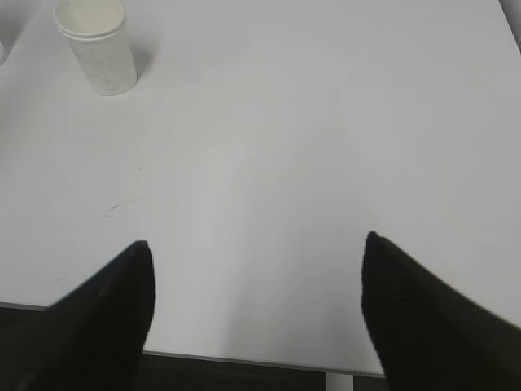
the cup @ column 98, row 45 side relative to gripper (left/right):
left
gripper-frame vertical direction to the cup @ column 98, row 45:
up
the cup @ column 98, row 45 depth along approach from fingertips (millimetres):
308
